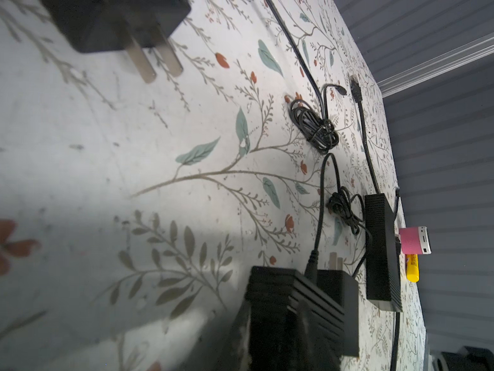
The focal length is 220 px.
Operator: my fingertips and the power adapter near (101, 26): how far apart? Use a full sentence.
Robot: The separation between the fingertips and the power adapter near (101, 26) measures 4.4 in.
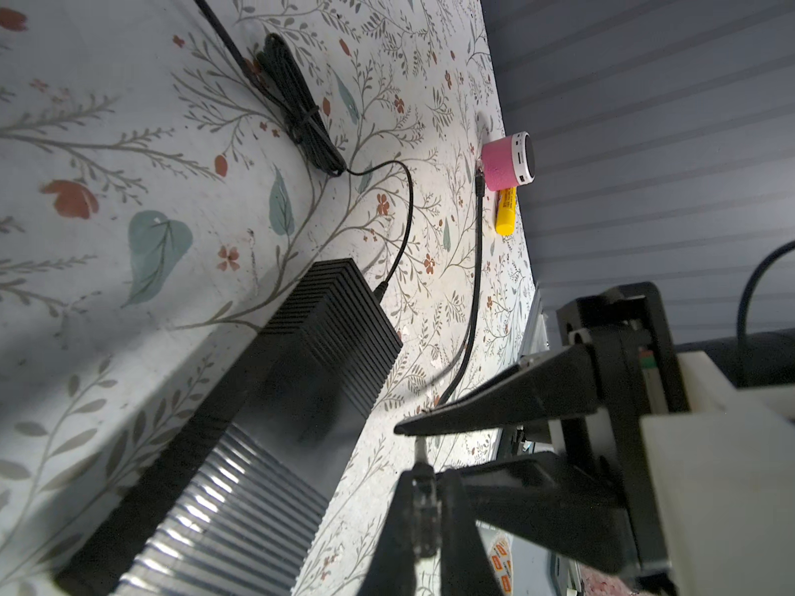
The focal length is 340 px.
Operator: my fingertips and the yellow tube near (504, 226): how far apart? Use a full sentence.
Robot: The separation between the fingertips and the yellow tube near (504, 226) measures 16.7 in.
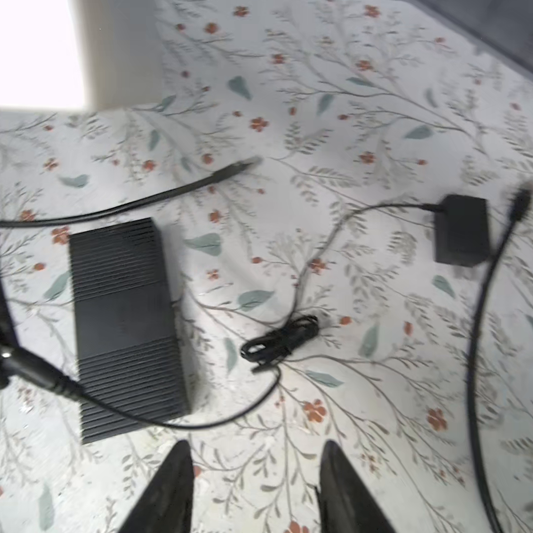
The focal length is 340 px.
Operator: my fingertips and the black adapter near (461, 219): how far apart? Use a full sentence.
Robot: The separation between the fingertips and the black adapter near (461, 219) measures 10.1 in.
